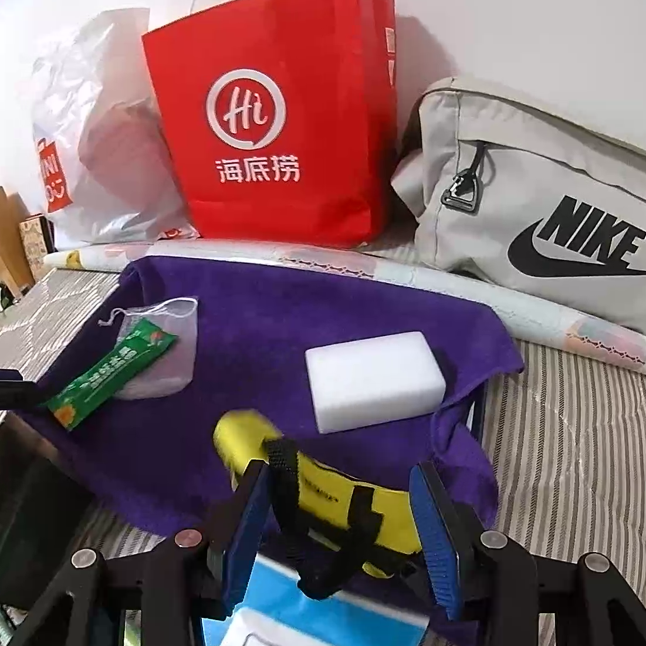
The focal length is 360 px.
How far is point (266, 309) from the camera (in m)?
0.30
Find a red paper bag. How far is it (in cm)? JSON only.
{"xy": [276, 88], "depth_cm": 23.5}
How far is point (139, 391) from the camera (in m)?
0.25
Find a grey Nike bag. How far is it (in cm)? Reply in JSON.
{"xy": [524, 199], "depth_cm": 23.1}
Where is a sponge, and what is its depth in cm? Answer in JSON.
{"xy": [380, 379], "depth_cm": 21.7}
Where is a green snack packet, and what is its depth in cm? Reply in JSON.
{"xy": [145, 342], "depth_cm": 28.1}
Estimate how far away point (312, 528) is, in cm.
14.1
